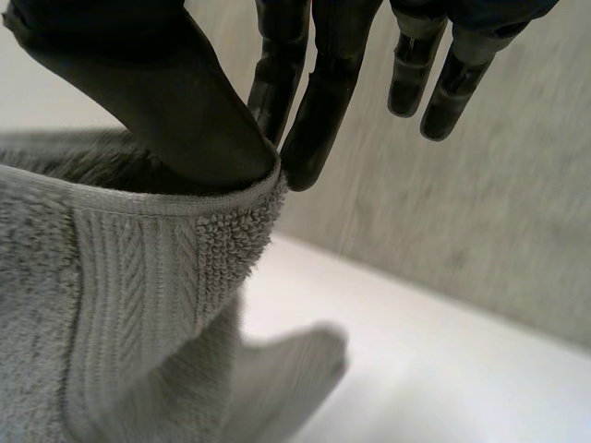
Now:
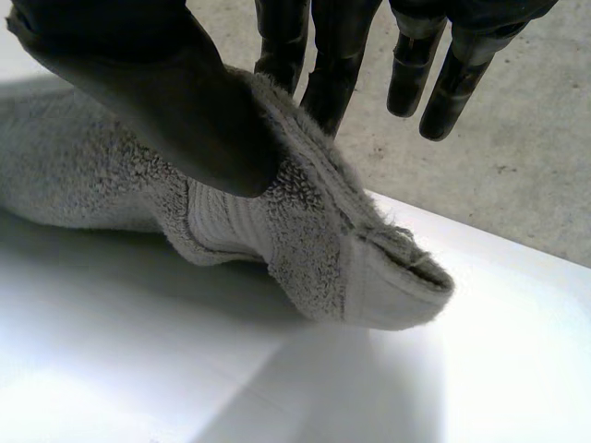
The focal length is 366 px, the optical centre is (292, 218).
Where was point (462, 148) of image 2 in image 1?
[562, 258]
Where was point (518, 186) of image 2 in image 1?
out of view
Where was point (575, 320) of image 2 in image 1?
out of view
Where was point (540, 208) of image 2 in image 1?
out of view
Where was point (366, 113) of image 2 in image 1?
[441, 215]
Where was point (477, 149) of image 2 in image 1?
[583, 261]
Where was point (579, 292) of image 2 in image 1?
out of view
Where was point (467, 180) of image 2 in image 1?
[573, 295]
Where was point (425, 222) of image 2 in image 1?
[529, 353]
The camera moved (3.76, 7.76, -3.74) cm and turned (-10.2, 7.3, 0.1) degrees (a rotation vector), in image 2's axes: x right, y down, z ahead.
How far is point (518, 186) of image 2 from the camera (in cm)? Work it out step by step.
In image 1: out of view, so can't triangulate
Depth ≈ 58.2 cm
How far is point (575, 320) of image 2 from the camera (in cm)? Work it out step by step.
In image 1: out of view, so can't triangulate
Depth ≈ 35.6 cm
